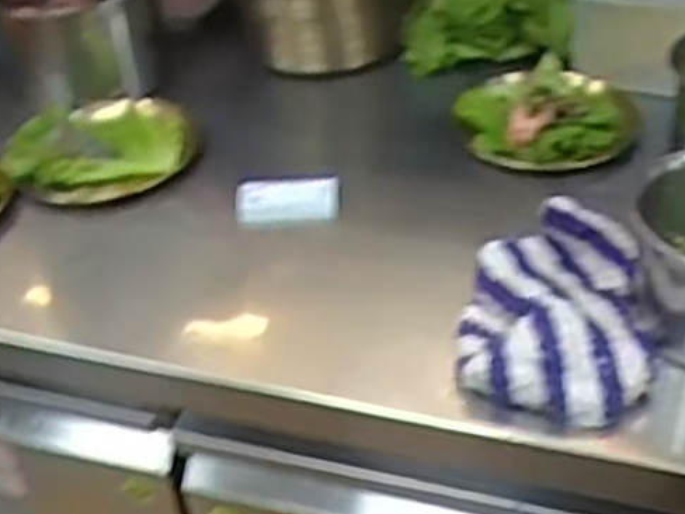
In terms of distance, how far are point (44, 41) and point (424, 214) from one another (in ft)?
1.376

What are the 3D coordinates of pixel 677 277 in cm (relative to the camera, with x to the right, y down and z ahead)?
(22.9, 1.4, 69.2)

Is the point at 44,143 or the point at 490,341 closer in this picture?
the point at 490,341

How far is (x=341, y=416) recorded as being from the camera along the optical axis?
0.690 meters

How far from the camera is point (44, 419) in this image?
0.841 metres

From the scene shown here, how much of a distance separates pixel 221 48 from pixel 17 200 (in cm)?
26.6

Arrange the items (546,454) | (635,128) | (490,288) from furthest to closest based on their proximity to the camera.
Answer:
(635,128), (490,288), (546,454)

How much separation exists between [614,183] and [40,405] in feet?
1.737

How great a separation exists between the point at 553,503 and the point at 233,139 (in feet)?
2.015

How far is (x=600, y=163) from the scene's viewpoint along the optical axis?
0.899 meters

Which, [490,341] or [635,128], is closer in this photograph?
[490,341]

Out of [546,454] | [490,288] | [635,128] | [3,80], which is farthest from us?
[3,80]

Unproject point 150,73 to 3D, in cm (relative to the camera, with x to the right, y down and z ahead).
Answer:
(-21.1, -20.2, 110.5)

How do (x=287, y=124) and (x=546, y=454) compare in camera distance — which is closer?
(x=546, y=454)

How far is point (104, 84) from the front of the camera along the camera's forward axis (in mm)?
1016

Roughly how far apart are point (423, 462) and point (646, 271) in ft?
0.689

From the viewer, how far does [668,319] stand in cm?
69.5

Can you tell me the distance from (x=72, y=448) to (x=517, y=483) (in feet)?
1.258

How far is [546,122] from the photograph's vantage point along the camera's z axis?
917 mm

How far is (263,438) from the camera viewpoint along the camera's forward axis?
0.738 meters

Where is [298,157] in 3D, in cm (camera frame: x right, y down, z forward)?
(-4.9, -10.9, 110.8)

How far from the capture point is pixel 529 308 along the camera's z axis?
689 mm

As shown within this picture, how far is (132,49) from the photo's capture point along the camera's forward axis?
1.074 m
